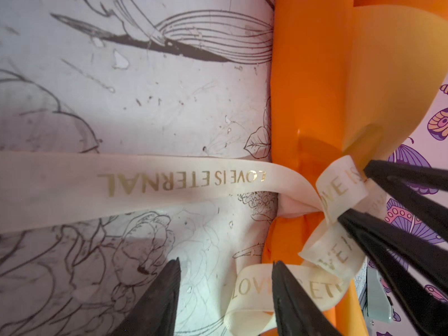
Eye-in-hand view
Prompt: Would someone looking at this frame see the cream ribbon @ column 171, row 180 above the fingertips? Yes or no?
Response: Yes.

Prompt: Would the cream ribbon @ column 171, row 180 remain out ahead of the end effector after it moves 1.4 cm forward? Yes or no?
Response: yes

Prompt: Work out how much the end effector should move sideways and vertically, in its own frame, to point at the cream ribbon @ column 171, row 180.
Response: It's 2.8 cm left and 3.4 cm up.

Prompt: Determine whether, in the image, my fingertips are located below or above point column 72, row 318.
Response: The fingertips appear above point column 72, row 318 in the image.

